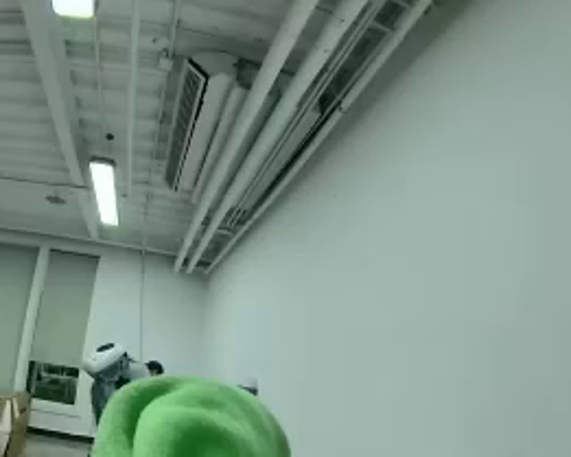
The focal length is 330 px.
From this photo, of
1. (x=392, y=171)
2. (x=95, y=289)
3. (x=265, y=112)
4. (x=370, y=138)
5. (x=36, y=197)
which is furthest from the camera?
(x=95, y=289)

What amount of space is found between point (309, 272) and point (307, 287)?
3.26 inches

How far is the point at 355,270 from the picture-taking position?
1450 millimetres

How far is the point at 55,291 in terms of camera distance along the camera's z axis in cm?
318.8

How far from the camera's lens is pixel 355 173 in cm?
167.0

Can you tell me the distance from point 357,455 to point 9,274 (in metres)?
4.05

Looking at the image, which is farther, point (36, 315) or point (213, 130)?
point (36, 315)

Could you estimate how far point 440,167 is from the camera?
1162mm

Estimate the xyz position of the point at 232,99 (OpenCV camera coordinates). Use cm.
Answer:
(-25.8, -72.0, 188.2)

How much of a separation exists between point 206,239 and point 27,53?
2185 mm

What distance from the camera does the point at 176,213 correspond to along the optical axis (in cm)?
347.8

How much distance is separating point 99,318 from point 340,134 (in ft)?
10.31

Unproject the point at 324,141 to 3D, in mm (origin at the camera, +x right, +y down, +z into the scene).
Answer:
(232, -502, 2049)

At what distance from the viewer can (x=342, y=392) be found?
1225mm

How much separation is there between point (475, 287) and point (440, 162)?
1.474ft

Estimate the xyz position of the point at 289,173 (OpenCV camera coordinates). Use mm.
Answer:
(32, -348, 2246)

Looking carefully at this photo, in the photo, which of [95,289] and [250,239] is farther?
[95,289]

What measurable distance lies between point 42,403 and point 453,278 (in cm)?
396.4

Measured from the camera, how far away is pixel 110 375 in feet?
7.69

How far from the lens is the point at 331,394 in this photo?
4.213 feet

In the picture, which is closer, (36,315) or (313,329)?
(313,329)

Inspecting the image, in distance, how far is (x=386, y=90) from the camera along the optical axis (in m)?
1.58

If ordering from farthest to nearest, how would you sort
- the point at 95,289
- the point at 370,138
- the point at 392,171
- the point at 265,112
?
1. the point at 95,289
2. the point at 265,112
3. the point at 370,138
4. the point at 392,171
